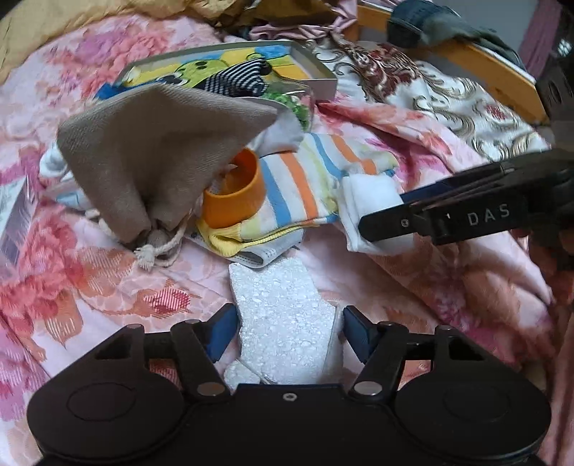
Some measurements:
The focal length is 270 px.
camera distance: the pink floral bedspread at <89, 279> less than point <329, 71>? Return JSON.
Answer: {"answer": true}
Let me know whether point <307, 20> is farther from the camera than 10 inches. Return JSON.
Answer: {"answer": true}
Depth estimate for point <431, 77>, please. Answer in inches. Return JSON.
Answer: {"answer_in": 13.3}
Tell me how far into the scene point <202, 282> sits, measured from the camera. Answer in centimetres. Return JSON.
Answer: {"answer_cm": 18.0}
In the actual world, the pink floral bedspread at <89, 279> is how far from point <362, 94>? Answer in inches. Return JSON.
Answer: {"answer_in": 18.1}
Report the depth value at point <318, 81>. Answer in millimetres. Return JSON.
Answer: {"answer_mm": 323}
